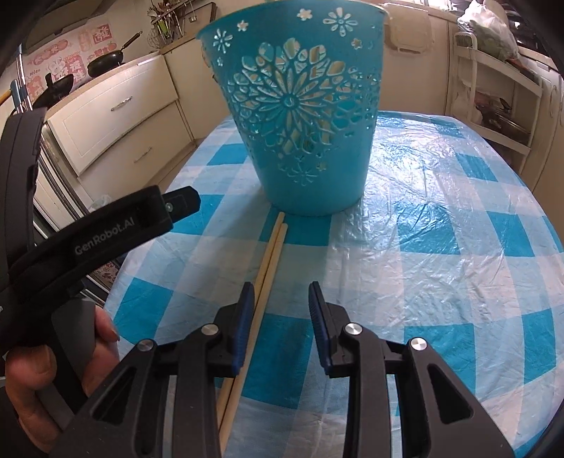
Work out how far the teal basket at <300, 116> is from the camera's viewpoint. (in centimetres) Its depth is about 11.0 cm.
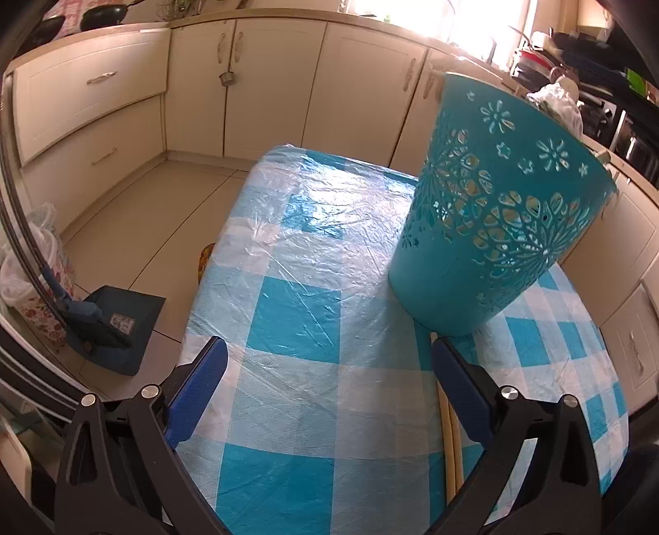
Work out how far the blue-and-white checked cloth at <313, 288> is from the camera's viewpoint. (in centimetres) Its depth is about 18.0 cm.
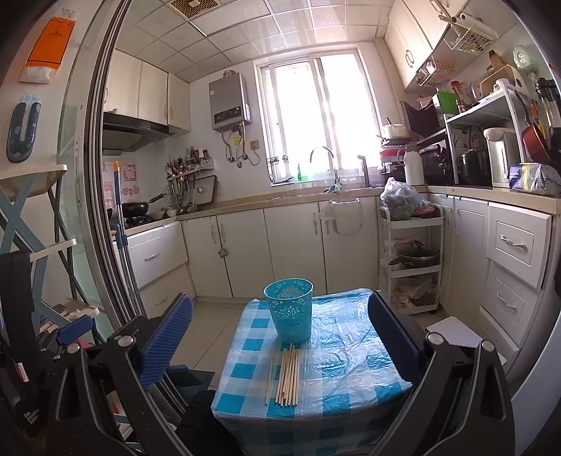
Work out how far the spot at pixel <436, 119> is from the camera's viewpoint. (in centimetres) Its depth is about 109.4 cm.
